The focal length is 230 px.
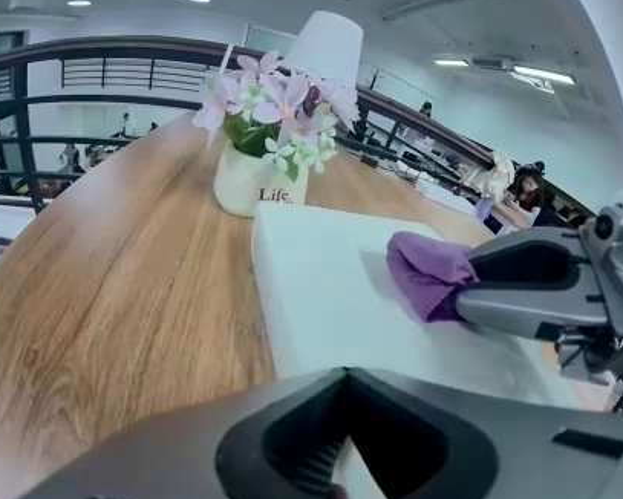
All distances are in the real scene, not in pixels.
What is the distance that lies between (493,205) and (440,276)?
1689 mm

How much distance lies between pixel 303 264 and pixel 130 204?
0.809 feet

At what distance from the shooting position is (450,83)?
4.29 metres

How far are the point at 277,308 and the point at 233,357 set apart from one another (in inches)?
2.22

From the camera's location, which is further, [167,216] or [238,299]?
[167,216]

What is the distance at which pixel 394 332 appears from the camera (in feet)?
0.45

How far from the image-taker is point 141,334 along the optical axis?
15.0 cm

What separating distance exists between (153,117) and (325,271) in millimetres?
4488

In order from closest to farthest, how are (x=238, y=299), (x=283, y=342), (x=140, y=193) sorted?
(x=283, y=342) → (x=238, y=299) → (x=140, y=193)

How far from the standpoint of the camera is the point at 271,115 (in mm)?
200

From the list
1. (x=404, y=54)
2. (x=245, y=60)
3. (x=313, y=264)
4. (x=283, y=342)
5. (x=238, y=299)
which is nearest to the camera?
(x=283, y=342)

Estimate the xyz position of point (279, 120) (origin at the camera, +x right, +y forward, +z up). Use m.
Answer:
(-0.034, 0.210, 0.126)

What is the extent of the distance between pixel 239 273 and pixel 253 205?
9.7 centimetres

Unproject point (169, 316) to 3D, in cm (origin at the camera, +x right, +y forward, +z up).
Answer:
(-11.4, 16.9, -5.2)

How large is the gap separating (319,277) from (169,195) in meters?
0.26

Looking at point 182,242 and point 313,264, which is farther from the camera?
point 182,242

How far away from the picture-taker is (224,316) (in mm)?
185

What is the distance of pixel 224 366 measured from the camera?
0.15m

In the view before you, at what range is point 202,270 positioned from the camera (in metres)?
0.21

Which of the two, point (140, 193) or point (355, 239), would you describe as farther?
point (140, 193)

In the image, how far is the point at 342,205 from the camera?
40.9 cm

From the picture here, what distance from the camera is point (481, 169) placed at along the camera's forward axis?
112.4 cm

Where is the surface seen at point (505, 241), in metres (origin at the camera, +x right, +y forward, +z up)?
(0.155, 0.147, 0.007)
